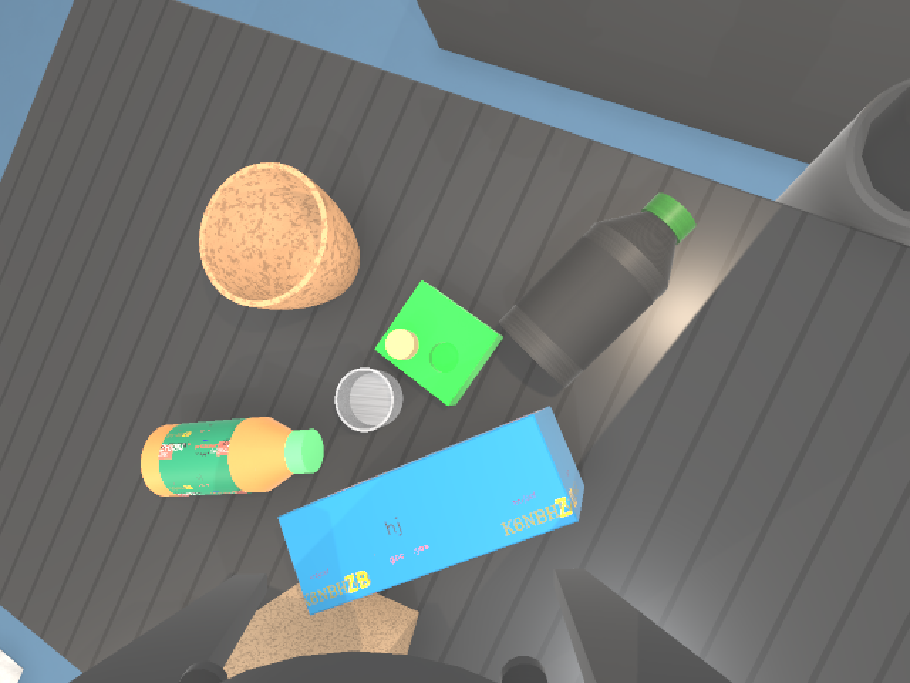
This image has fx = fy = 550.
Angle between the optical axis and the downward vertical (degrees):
16
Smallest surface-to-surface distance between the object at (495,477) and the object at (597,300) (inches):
0.7
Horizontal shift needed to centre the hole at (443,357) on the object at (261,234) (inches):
5.1
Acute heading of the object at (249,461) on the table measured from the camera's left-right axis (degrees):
5
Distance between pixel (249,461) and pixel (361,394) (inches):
3.4
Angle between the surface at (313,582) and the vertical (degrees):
90
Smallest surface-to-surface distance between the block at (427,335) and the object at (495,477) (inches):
1.0
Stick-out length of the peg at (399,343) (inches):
0.4
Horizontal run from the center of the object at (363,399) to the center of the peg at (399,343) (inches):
1.9
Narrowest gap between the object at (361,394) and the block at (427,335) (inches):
0.4
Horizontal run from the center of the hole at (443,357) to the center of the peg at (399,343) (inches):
1.1
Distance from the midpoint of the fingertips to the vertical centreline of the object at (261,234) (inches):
8.4
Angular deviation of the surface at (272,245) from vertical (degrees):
16
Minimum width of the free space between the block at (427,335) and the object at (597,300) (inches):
0.3
